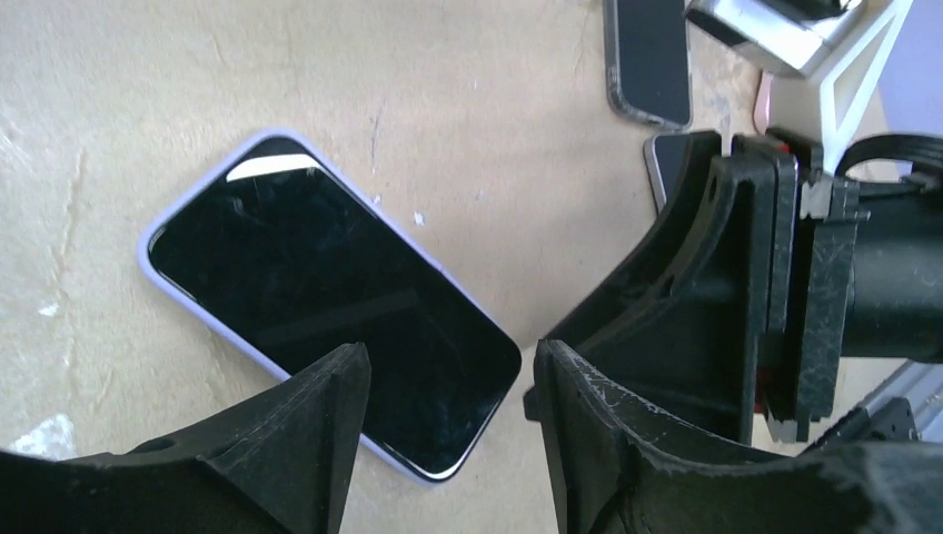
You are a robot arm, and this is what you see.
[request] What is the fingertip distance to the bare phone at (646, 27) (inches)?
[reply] 10.9 inches
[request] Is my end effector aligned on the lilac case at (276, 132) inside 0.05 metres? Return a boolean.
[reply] false
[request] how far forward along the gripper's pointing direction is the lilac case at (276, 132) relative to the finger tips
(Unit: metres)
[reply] 0.083 metres
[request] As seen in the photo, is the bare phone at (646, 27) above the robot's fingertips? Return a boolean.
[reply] true
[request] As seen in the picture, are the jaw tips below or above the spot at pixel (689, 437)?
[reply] above
